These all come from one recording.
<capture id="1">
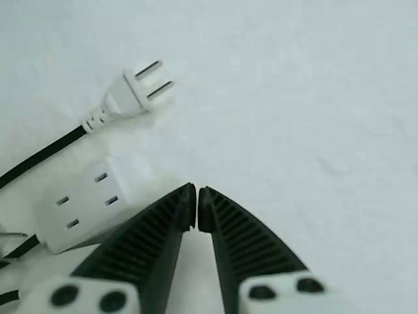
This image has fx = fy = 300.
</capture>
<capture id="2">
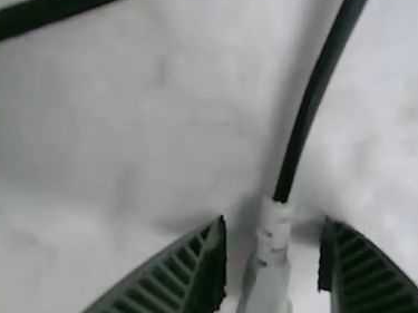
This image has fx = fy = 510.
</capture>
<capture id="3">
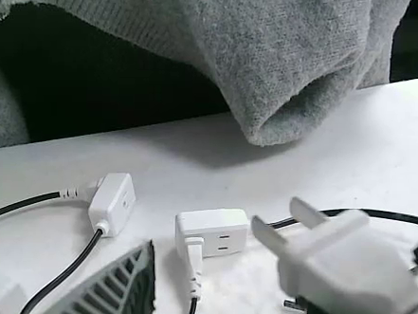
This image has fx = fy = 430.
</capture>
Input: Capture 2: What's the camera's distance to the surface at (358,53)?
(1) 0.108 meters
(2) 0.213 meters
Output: (1) 0.108 meters
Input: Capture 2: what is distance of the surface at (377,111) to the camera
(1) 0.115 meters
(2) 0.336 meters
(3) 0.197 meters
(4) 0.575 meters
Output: (1) 0.115 meters
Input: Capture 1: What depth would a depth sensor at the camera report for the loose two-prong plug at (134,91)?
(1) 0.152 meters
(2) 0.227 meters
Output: (1) 0.152 meters
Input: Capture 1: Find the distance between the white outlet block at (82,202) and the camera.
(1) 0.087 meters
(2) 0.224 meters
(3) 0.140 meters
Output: (3) 0.140 meters
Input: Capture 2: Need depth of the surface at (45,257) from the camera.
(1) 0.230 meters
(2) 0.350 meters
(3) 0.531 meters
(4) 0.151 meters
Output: (4) 0.151 meters
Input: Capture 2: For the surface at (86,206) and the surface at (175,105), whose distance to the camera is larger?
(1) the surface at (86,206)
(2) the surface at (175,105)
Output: (1) the surface at (86,206)
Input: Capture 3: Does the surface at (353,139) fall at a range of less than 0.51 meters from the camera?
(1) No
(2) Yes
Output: (2) Yes
